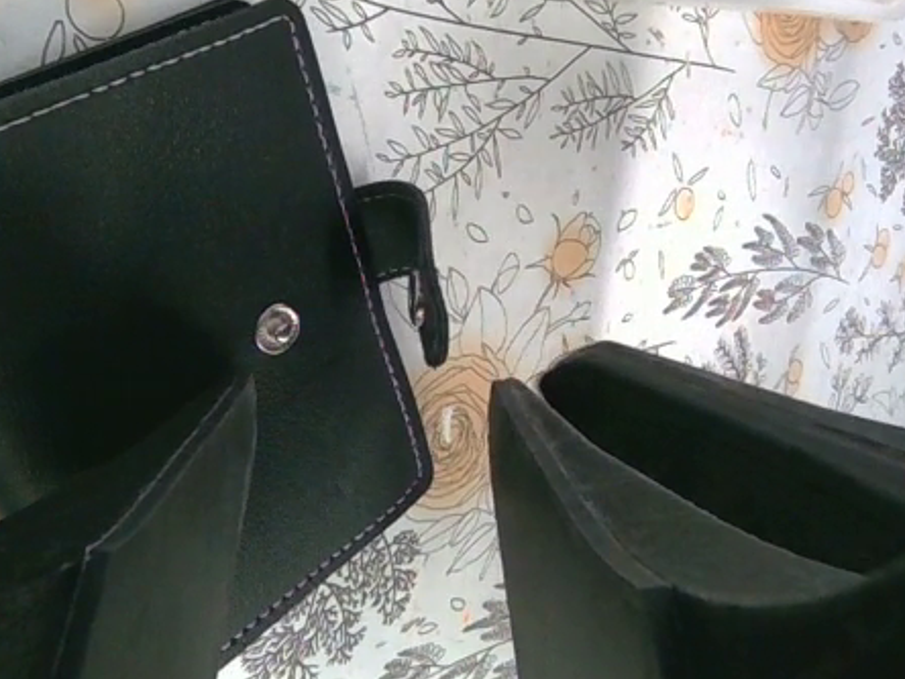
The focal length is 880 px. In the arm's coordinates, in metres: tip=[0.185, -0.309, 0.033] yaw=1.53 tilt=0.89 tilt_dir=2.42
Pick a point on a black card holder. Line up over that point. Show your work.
Black card holder: at (113, 235)
Going straight down, the gripper lands at: (331, 376)
Error right in the image ~ -0.038 m
Error up in the image ~ 0.029 m
Image right, in the arm's axes = (cos(yaw), sin(yaw)) = (cos(1.53), sin(1.53)) = (0.041, 0.999)
Image up, in the arm's axes = (-sin(yaw), cos(yaw)) = (-0.999, 0.041)
Move = error right * image right + error up * image up = -0.038 * (0.041, 0.999) + 0.029 * (-0.999, 0.041) = (-0.031, -0.037) m
New position = tip + move = (0.185, -0.309) + (-0.031, -0.037) = (0.154, -0.346) m
Length of the move = sqrt((-0.031)**2 + (-0.037)**2) = 0.048 m
Lined up before moving (within 0.02 m)? 0.048 >= 0.02, so no
